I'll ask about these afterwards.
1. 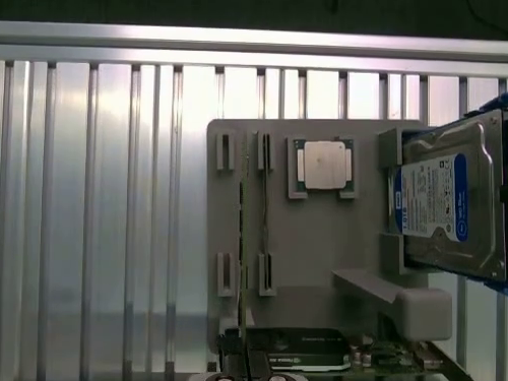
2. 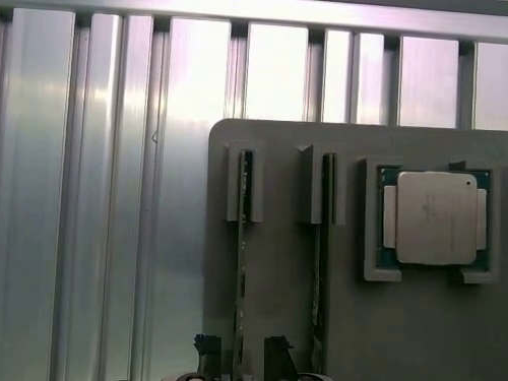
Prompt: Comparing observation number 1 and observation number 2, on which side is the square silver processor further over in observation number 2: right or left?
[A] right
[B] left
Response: [A]

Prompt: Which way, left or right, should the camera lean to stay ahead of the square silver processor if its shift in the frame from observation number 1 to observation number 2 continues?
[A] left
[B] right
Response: [B]

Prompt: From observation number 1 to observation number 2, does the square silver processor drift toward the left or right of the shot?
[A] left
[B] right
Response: [B]

